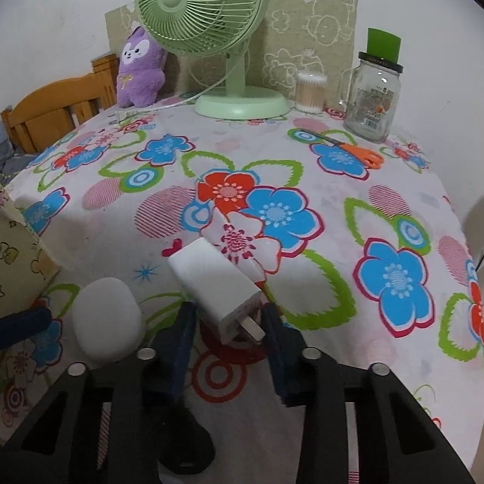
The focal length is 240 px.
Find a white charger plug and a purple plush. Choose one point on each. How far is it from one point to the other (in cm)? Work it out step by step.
White charger plug: pixel (216, 290), depth ~ 10.7 cm
Purple plush: pixel (140, 68), depth ~ 35.3 cm
Offset in the image plane ~ 43.4 cm
Depth offset = 35.3 - 10.7 = 24.6 cm
Straight-line distance = sqrt(offset in the image plane**2 + depth offset**2) = sqrt(43.4**2 + 24.6**2) = 49.9 cm
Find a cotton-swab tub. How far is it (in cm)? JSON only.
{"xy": [310, 91], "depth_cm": 32.0}
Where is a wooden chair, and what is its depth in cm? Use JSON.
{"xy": [55, 111], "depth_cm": 56.5}
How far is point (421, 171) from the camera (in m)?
0.244
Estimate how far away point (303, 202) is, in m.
0.195
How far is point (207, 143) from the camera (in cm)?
26.9
